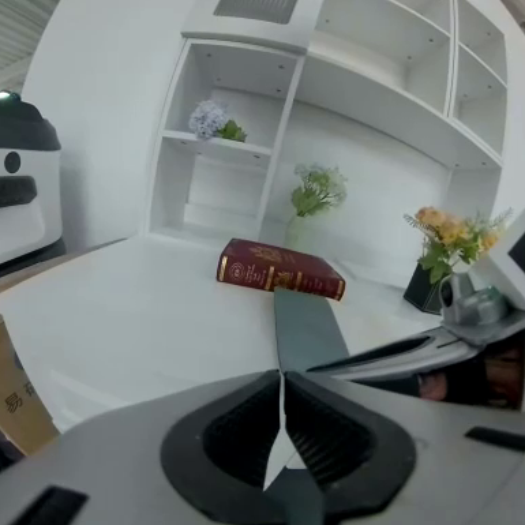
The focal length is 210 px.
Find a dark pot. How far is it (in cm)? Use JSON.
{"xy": [423, 292], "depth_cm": 45.7}
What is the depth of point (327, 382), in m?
0.090
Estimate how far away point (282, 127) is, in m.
0.398
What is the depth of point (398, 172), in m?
0.672
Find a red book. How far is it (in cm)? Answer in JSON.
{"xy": [247, 263], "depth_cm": 33.0}
